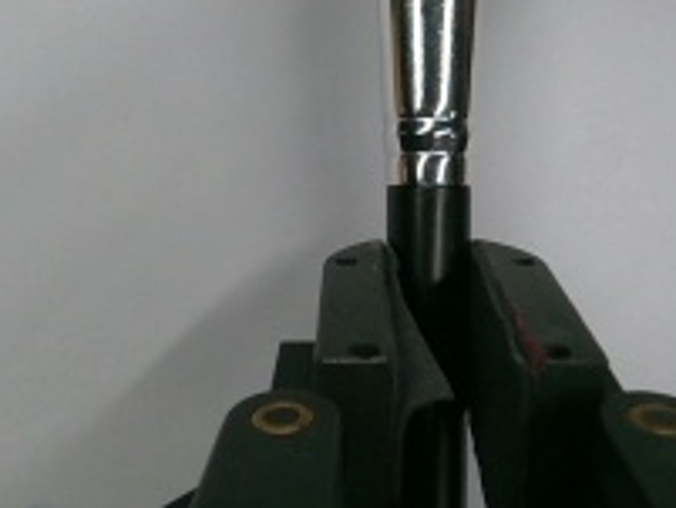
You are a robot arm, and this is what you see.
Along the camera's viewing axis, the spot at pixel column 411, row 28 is 3.4 inches out.
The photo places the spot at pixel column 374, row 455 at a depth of 2.8 inches.
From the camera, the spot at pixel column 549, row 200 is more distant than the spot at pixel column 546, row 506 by 2.4 inches.
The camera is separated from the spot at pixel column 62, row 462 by 4.6 inches.
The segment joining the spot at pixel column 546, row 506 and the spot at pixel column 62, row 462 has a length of 3.1 inches.
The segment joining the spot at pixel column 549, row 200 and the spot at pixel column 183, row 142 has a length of 2.6 inches.
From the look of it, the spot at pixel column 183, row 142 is 5.0 inches from the camera.
